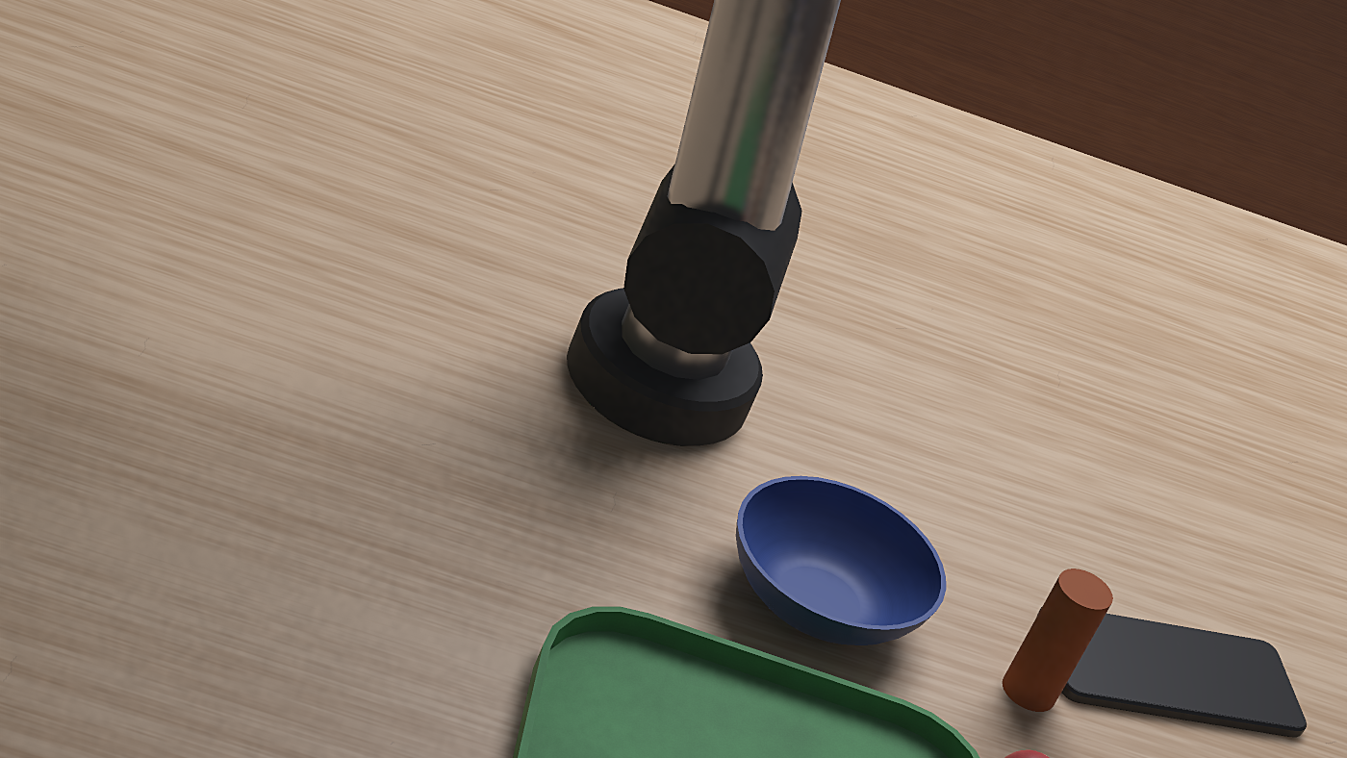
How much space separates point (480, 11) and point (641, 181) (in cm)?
19.9

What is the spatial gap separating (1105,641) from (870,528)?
15.5 cm

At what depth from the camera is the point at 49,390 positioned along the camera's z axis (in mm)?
1635

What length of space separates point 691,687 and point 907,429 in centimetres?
32.7

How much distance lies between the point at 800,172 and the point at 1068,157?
0.831 feet

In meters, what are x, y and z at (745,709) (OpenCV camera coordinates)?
(0.038, 0.177, 1.616)

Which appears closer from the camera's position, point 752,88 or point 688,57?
point 752,88

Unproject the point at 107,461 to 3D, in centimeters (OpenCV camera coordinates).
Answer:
(-30.2, 4.4, 160.5)

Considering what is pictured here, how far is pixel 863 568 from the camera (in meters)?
1.740

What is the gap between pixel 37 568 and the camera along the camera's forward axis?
1523 millimetres

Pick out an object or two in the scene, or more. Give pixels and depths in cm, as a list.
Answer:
- phone (1186, 676): 176.3 cm
- bowl (837, 561): 174.2 cm

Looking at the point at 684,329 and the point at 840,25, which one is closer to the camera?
the point at 684,329

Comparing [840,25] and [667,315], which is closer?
[667,315]

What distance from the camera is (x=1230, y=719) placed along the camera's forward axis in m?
1.747

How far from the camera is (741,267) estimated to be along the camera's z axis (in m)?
1.713

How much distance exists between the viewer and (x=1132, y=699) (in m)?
1.728

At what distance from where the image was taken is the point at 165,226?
1.787 meters

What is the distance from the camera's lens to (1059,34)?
4169 mm
